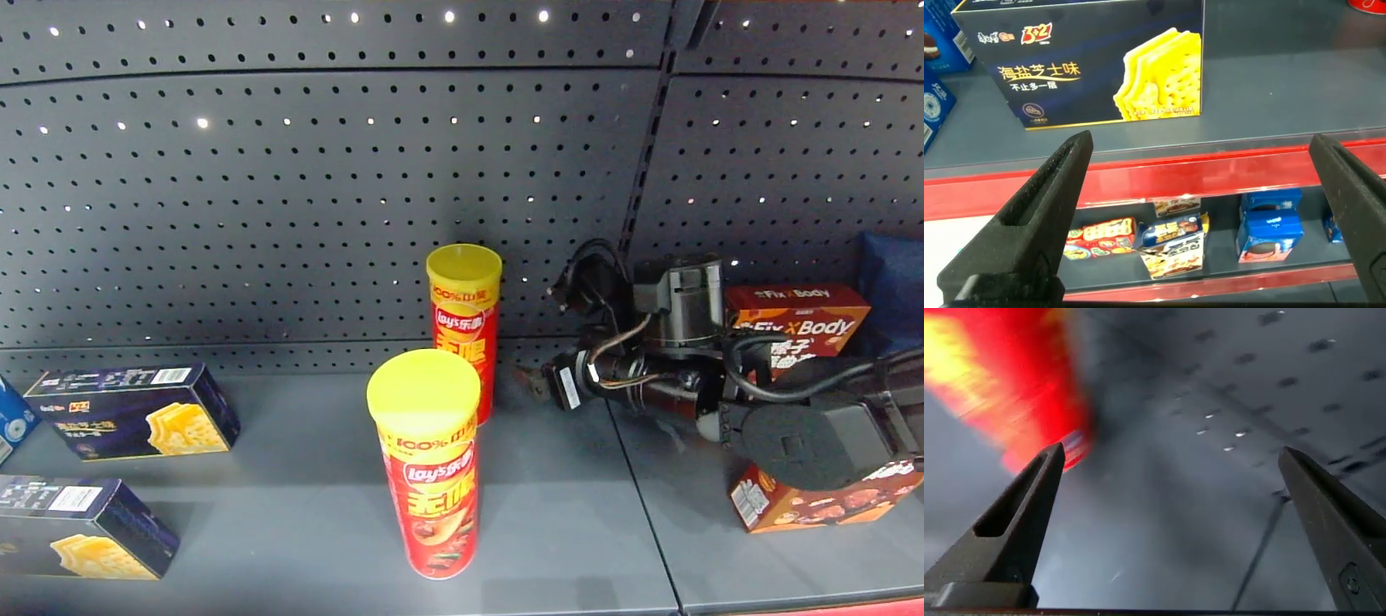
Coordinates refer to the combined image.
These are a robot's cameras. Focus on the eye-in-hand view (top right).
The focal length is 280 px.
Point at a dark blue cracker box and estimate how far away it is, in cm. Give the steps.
Position in the image: (1102, 69)
Edge pixels: (985, 64), (1201, 64)
Size in pixels = 1201 − 985 = 216 px
True size ≈ 15.7 cm
Distance = focal length × true size / size in pixels = 280 × 15.7 / 216 = 20.4 cm
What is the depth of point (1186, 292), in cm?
56.3
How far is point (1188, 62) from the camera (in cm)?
20.7
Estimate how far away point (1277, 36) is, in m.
0.330
